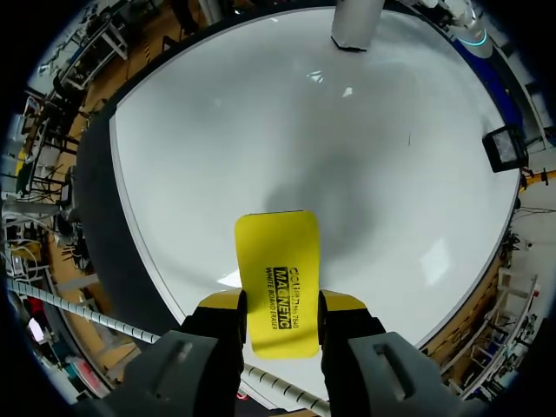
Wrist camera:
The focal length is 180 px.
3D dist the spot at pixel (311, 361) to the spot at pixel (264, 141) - 9.9 inches
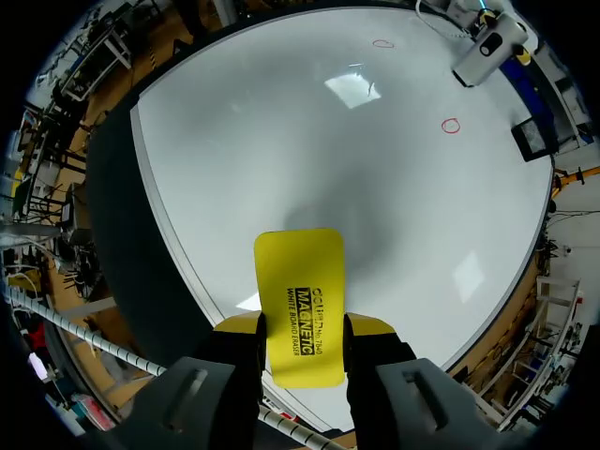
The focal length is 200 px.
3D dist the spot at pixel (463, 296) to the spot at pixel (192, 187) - 12.6 inches
